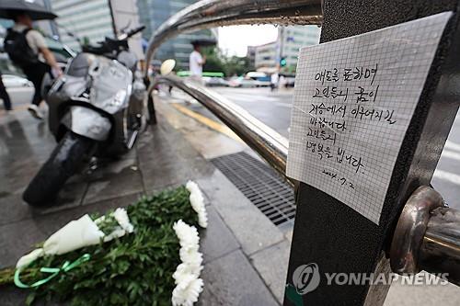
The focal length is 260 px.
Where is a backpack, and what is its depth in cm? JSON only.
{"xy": [19, 49], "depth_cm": 272.9}
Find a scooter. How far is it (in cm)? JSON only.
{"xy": [91, 112], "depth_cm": 151.1}
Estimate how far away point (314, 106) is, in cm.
53.2
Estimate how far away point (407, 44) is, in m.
0.427
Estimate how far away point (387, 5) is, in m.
0.450
